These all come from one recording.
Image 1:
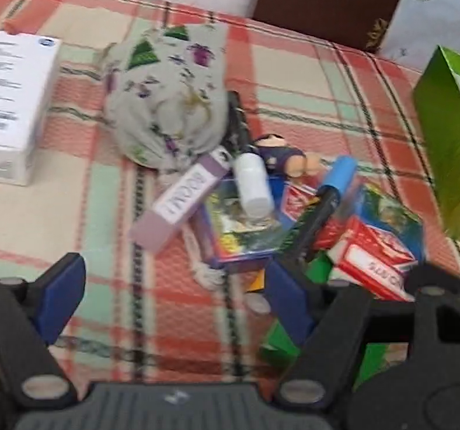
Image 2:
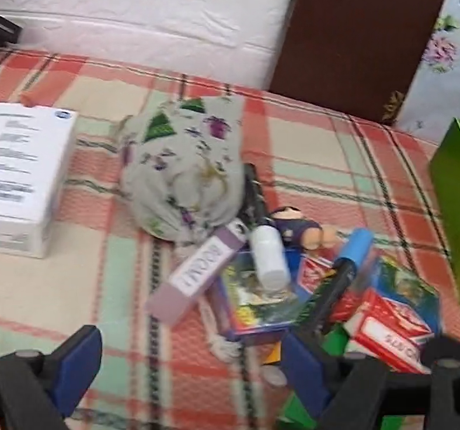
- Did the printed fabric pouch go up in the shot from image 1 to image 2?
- no
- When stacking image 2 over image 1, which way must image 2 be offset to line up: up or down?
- up
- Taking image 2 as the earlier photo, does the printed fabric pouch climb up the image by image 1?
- yes
